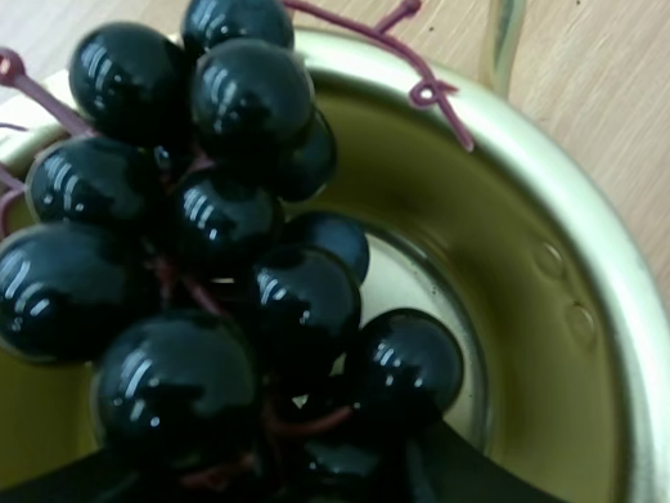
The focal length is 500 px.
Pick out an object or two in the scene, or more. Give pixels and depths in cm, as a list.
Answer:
- pot (623, 377): 9.0 cm

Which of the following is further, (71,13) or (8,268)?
(71,13)

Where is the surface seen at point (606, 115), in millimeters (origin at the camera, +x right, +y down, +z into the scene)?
(97, -49, 172)

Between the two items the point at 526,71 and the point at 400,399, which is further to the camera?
the point at 526,71

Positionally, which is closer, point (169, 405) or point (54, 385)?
point (169, 405)

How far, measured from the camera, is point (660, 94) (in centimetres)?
17.2

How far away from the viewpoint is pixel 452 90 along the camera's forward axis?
0.101m

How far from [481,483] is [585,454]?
4.8 cm

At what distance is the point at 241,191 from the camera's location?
0.088 meters

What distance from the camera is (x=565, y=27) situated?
179 millimetres

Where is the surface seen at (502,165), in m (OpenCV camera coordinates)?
(0.034, -0.018, 0.100)

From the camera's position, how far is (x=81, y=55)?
0.087 metres

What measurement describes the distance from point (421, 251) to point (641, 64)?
0.111 meters

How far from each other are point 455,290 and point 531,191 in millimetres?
56

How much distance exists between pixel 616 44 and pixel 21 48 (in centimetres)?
21.8

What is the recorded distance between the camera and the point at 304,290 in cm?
8.1

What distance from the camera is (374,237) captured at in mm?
159

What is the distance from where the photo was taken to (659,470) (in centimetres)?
8.3
